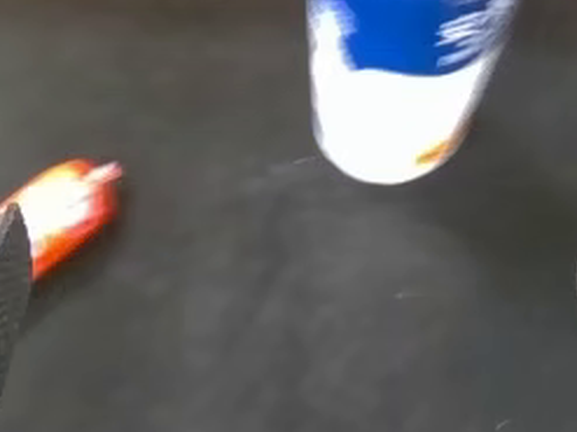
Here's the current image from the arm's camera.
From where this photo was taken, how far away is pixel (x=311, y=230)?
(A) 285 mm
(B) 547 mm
(A)
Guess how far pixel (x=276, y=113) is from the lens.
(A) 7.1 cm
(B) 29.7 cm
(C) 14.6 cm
(B)
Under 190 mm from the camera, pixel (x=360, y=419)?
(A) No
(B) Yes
(A)
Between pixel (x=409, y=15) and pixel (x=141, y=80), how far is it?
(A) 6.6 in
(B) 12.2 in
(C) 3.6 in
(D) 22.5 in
(A)
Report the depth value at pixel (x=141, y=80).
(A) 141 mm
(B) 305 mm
(B)
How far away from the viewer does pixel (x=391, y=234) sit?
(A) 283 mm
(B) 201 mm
(A)
